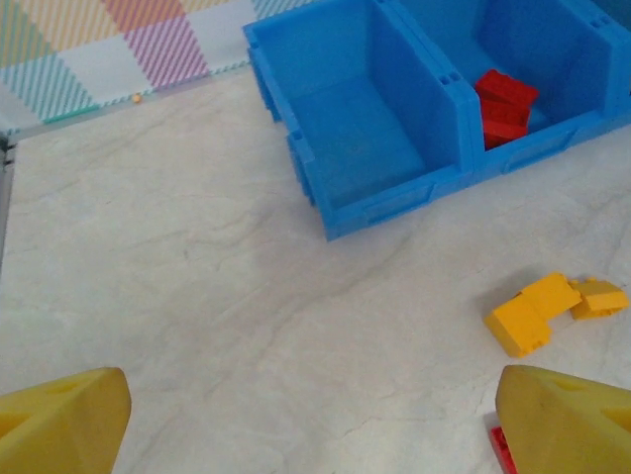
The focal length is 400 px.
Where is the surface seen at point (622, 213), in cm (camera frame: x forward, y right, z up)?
(39.8, 30.7, 2.3)

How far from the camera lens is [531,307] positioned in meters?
0.34

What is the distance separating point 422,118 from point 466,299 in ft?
0.62

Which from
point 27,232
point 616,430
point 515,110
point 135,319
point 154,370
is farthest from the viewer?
point 27,232

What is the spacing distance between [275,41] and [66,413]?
45.3 centimetres

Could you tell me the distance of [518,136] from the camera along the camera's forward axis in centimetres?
41.3

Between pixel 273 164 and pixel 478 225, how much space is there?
241 millimetres

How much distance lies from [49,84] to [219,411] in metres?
0.50

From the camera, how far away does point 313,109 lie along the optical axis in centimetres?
50.4

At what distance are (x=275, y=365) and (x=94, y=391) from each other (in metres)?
0.31

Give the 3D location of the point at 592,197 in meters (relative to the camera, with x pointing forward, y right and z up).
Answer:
(0.410, 0.286, 0.041)

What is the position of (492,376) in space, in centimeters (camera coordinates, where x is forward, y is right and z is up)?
(34.5, 15.4, -12.1)

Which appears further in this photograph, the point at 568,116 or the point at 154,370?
the point at 568,116

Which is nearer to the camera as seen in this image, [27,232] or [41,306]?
[41,306]

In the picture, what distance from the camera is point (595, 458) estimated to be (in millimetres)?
64

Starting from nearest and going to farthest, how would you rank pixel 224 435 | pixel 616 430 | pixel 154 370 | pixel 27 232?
pixel 616 430 < pixel 224 435 < pixel 154 370 < pixel 27 232

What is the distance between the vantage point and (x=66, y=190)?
49.9 cm

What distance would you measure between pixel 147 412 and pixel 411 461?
0.784 feet

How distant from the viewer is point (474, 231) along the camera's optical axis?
40.8cm

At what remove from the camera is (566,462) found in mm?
70

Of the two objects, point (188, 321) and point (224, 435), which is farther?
point (188, 321)

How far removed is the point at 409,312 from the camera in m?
0.38

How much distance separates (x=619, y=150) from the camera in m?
0.43
